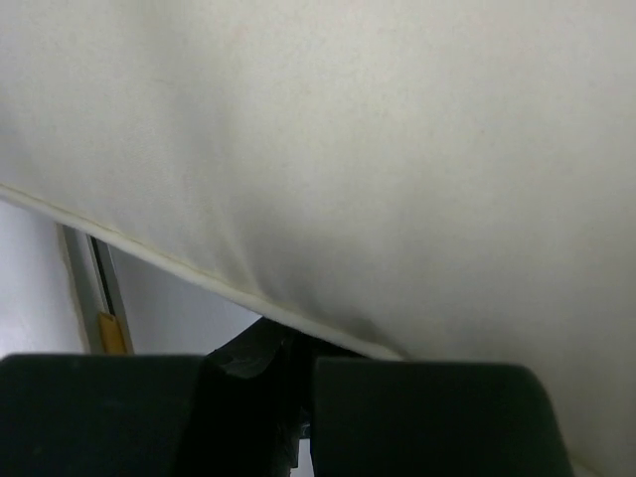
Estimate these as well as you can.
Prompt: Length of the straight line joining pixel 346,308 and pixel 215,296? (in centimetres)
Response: 10.7 centimetres.

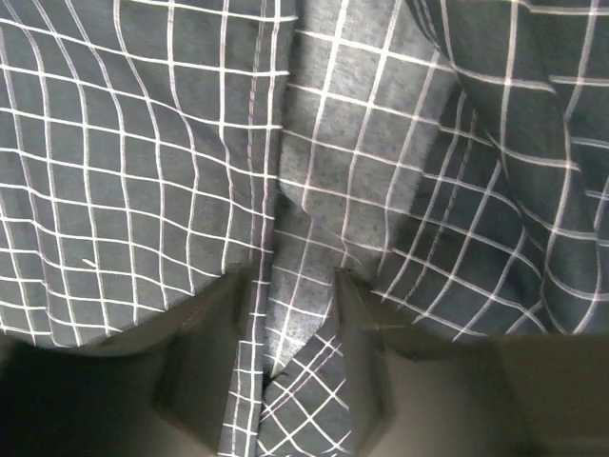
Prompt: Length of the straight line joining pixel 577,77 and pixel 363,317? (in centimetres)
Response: 9.9 centimetres.

